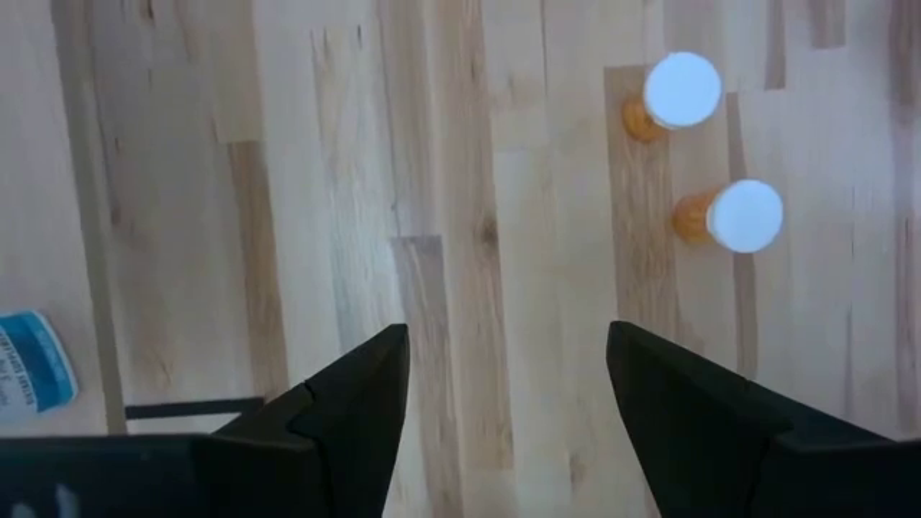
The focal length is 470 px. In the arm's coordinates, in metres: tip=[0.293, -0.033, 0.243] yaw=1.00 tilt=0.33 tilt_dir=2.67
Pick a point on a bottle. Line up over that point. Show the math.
Bottle: pixel (36, 373)
Where the gripper would land: (490, 282)
Offset right in the picture ≈ -0.201 m
Offset up in the picture ≈ -0.029 m
Picture right, in the arm's axes = (cos(yaw), sin(yaw)) = (cos(1.00), sin(1.00)) = (0.540, 0.841)
Picture up, in the arm's axes = (-sin(yaw), cos(yaw)) = (-0.841, 0.540)
Move = offset right × picture right + offset up × picture up = -0.201 × (0.540, 0.841) + (-0.029) × (-0.841, 0.540) = (-0.084, -0.185) m
Goal = tip + move = (0.293, -0.033) + (-0.084, -0.185) = (0.209, -0.218) m
Distance to move = √((-0.084)² + (-0.185)²) = 0.203 m
Already lined up (within 0.02 m)? 0.203 ≥ 0.02, so no
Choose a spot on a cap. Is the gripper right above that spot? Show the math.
Cap: pixel (682, 92)
Where the gripper would land: (490, 282)
Offset right in the picture ≈ 0.118 m
Offset up in the picture ≈ 0.120 m
Picture right, in the arm's axes = (cos(yaw), sin(yaw)) = (cos(1.00), sin(1.00)) = (0.540, 0.841)
Picture up, in the arm's axes = (-sin(yaw), cos(yaw)) = (-0.841, 0.540)
Move = offset right × picture right + offset up × picture up = 0.118 × (0.540, 0.841) + 0.120 × (-0.841, 0.540) = (-0.037, 0.164) m
Goal = tip + move = (0.293, -0.033) + (-0.037, 0.164) = (0.256, 0.131) m
Distance to move = √((-0.037)² + 0.164²) = 0.168 m
Lined up (within 0.02 m)? 0.168 ≥ 0.02, so no
